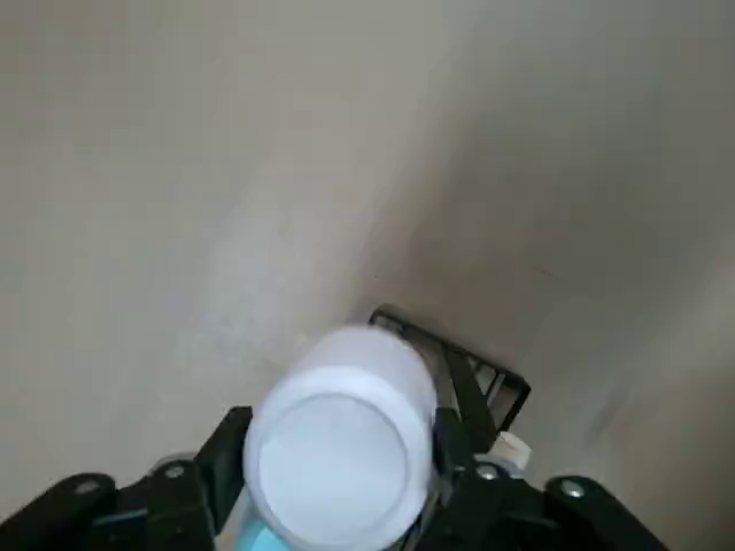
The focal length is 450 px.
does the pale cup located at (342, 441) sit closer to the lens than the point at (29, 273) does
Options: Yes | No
Yes
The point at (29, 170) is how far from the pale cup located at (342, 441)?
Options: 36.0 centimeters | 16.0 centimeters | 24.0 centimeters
36.0 centimeters
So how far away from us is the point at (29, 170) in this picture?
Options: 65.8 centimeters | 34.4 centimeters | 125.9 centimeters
34.4 centimeters
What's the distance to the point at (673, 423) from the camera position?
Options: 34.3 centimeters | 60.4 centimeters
34.3 centimeters
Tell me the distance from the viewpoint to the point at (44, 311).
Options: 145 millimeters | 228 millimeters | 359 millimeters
359 millimeters
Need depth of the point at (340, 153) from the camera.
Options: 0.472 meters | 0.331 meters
0.331 meters
